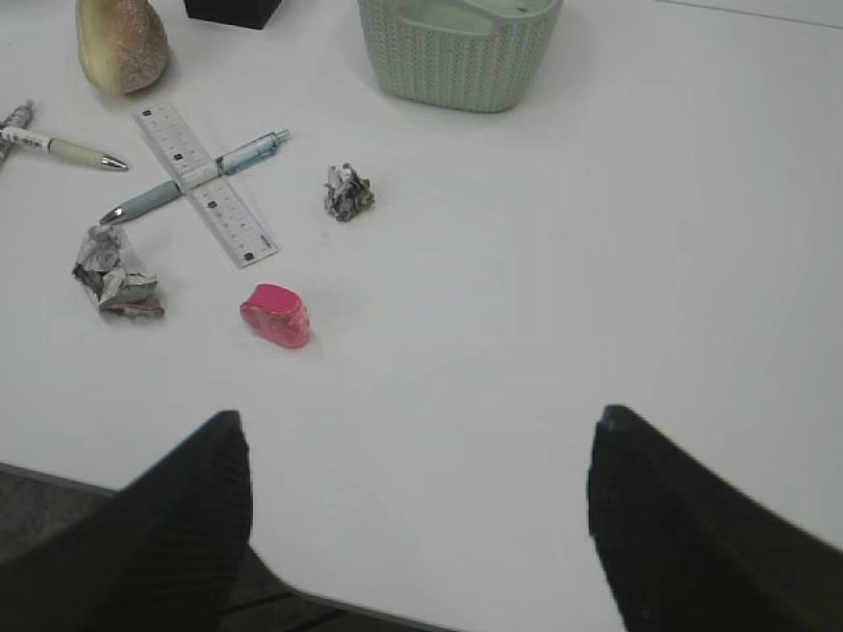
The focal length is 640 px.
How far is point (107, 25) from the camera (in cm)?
48.3
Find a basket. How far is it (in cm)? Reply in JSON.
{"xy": [455, 52], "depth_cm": 47.4}
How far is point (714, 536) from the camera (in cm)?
7.6
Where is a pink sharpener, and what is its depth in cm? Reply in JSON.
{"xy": [274, 314], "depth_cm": 36.1}
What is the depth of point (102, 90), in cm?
52.4
